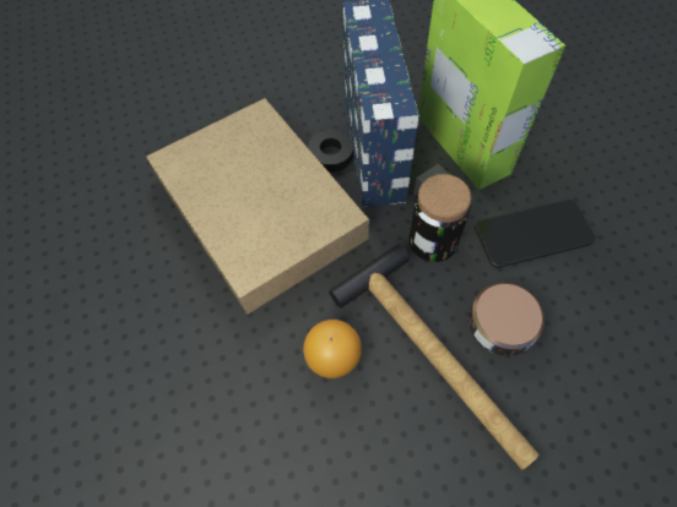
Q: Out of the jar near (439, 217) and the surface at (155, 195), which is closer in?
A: the jar near (439, 217)
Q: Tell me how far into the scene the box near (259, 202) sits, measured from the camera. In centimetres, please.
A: about 67.4 cm
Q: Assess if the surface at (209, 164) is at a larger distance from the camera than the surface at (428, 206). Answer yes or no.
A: yes
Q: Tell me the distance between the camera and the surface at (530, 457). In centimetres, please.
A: about 54.1 cm
